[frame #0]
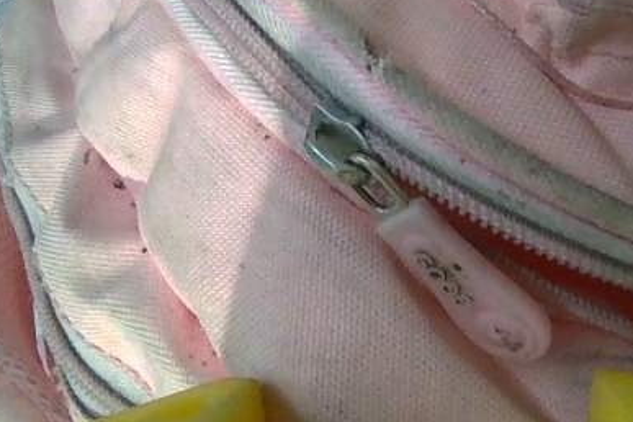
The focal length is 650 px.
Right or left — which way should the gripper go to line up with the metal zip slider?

right

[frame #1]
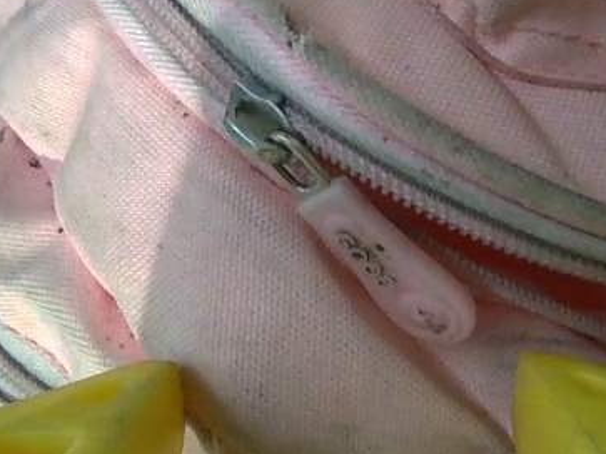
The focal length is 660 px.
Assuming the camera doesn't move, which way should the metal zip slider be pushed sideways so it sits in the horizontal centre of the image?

left

